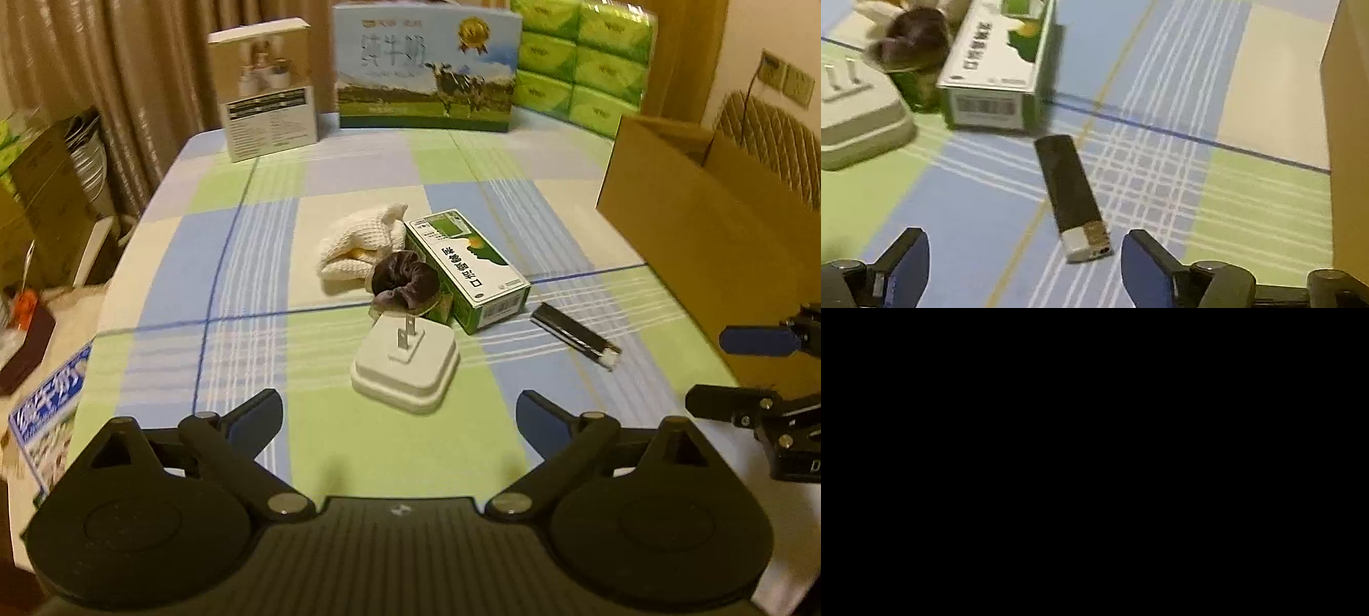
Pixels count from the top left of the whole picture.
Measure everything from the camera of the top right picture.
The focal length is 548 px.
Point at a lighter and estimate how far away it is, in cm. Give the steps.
Location: (1073, 197)
Edges: (1050, 204), (1093, 192)
Apparent size = sqrt((1093 - 1050)**2 + (204 - 192)**2) = 45 px
True size ~ 2.2 cm
Depth = focal length * true size / apparent size = 548 * 2.2 / 45 = 26.8 cm
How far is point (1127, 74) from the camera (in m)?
0.354
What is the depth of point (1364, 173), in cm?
21.8
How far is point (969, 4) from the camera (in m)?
0.371
